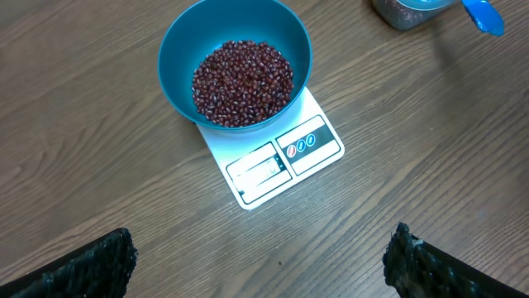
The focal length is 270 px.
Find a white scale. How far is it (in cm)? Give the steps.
Pixel: (267, 157)
Opposite edges: (221, 169), (324, 114)
Size in pixels = √((324 - 221)² + (169 - 114)²) = 117 px
Physical size ≈ 15.2 cm
Distance from the camera = focal length × physical size / size in pixels = 270 × 15.2 / 117 = 35.1 cm
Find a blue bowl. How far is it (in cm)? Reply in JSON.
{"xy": [216, 21], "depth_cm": 33.2}
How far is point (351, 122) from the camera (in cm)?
36.7
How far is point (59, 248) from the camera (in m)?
0.34
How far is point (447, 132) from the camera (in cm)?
35.7
